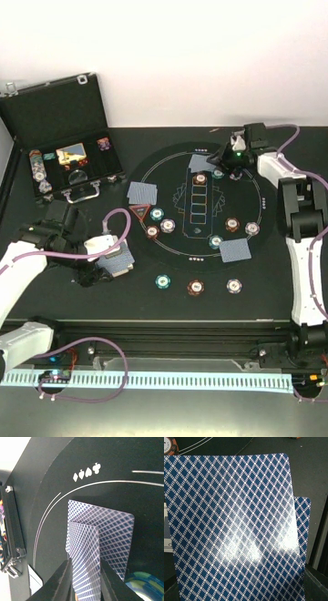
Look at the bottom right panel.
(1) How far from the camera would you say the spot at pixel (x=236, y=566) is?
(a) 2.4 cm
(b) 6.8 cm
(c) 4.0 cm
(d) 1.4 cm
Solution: (b)
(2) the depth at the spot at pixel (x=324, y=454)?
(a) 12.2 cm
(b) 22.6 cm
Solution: (b)
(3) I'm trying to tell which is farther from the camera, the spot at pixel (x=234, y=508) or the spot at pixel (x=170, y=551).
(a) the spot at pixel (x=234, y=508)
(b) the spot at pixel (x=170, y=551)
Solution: (b)
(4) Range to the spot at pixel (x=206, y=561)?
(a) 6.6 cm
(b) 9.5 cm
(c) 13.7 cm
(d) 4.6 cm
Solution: (a)
